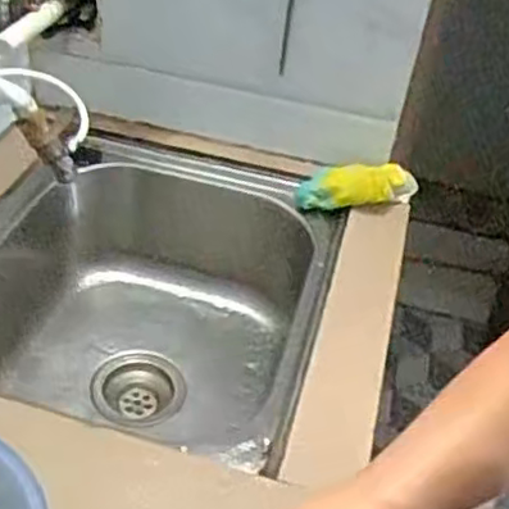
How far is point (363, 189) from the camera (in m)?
0.872
